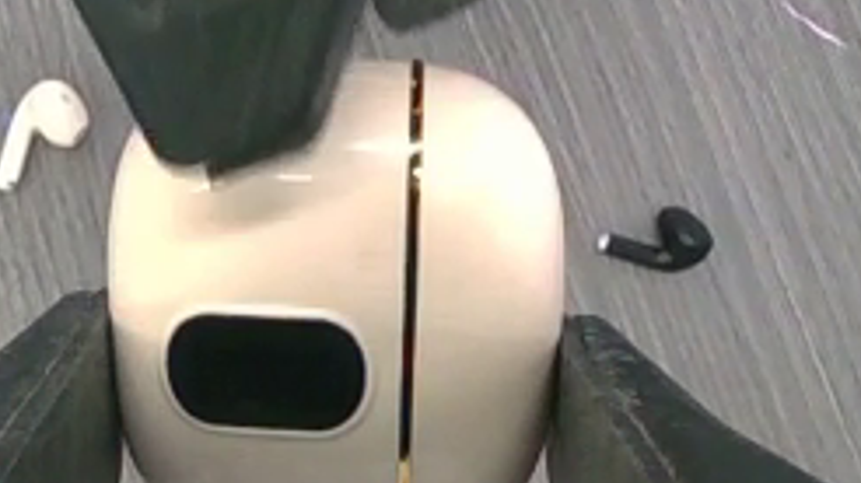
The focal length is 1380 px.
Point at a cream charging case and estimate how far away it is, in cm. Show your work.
Pixel: (341, 309)
Edges: (110, 309), (561, 309)
Size in the image = 561 - 110 = 451 px
True size ≈ 4.3 cm
Distance from the camera = focal length × true size / size in the image = 1380 × 4.3 / 451 = 13.2 cm
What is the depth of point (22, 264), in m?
0.354
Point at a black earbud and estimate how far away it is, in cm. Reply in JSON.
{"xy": [684, 239], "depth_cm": 38.6}
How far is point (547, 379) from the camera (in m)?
0.132
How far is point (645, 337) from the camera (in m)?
0.385
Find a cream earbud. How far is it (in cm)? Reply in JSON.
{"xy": [54, 110], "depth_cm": 35.7}
